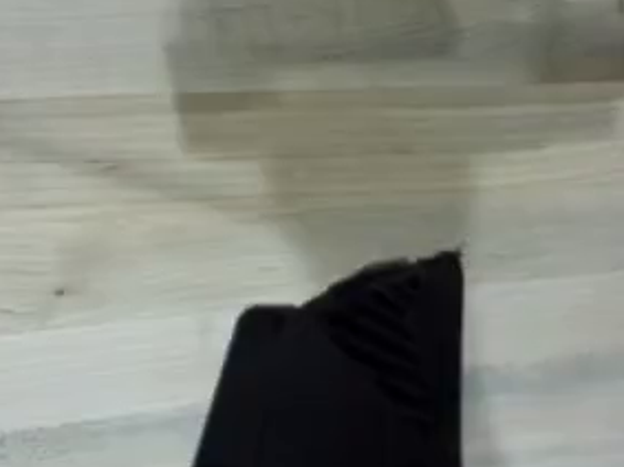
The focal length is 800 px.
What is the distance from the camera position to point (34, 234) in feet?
1.000

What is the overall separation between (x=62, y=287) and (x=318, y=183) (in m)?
0.100

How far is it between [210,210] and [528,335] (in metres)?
0.155

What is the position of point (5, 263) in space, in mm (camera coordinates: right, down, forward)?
(-106, 10, 309)

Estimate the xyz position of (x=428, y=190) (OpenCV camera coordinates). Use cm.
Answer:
(4.6, -1.7, 31.4)

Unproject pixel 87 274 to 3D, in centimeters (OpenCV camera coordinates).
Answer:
(-8.0, 1.5, 31.5)

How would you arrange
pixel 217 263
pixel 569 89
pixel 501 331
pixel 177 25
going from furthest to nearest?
pixel 501 331, pixel 217 263, pixel 569 89, pixel 177 25

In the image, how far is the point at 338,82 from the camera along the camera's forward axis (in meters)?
0.286

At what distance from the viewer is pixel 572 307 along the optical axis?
13.95 inches

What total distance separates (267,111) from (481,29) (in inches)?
3.21

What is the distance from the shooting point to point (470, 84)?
0.958 feet

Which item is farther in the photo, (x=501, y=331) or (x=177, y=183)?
(x=501, y=331)

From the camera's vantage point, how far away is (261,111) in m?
0.290

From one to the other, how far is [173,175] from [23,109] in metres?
0.051

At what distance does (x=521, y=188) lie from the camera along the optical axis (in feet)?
1.043

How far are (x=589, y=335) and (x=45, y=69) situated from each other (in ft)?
0.830

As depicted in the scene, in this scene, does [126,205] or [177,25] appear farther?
[126,205]

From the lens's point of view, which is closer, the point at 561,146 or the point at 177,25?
the point at 177,25

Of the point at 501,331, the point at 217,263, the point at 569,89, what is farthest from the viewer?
the point at 501,331

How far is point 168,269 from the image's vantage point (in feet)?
1.045

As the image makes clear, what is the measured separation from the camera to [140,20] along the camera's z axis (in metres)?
0.269

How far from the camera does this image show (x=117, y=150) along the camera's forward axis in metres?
0.292

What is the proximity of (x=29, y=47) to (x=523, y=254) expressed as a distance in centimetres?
20.0
